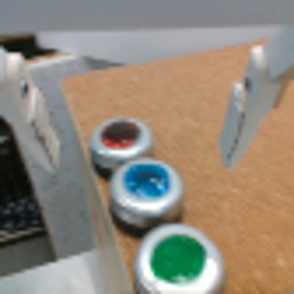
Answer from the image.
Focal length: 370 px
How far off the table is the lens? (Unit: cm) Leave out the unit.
28.3
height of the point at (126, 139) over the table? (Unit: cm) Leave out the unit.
4.0
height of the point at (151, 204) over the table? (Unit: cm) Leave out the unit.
3.7
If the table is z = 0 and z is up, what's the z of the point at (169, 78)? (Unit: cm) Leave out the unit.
0.0
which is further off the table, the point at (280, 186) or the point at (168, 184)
point at (168, 184)
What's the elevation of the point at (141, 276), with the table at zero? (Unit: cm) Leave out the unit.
3.3
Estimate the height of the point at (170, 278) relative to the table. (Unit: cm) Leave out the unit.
3.5
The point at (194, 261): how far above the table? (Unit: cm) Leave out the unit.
3.7
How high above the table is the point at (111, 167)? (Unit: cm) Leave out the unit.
2.3
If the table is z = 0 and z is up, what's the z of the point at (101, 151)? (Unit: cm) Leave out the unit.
3.6
